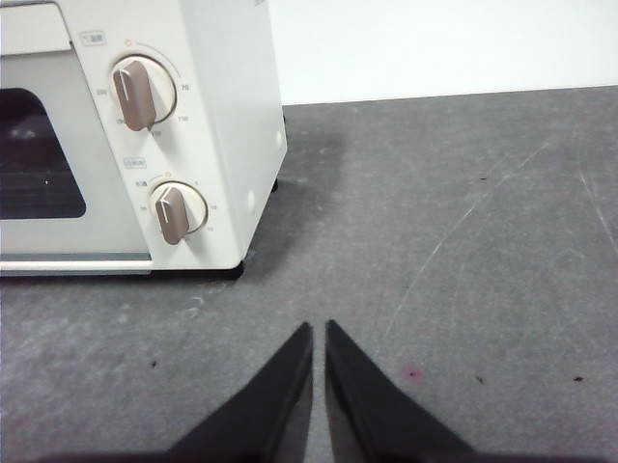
Question: Does the spot at (505, 95) appear deeper in the image than the oven seen at (226, 116)?
Answer: yes

Question: Is the spot at (552, 279) more in the foreground than the spot at (547, 208)?
Answer: yes

Question: Quick sanity check: the spot at (465, 364) more than 7.3 in out from the camera?
Answer: yes

Question: checking depth order, the spot at (410, 30) or the spot at (603, 126) nearer the camera?
Answer: the spot at (603, 126)

Question: Does the spot at (304, 433) fall at a range of less than 5 in from the camera?
Answer: yes

Question: Measure the oven seen at (226, 116) to the spot at (505, 95), straight line.
Answer: 20.9 in

Question: Straight-line distance, the spot at (603, 126) to the spot at (552, 279)?
Answer: 12.8 in

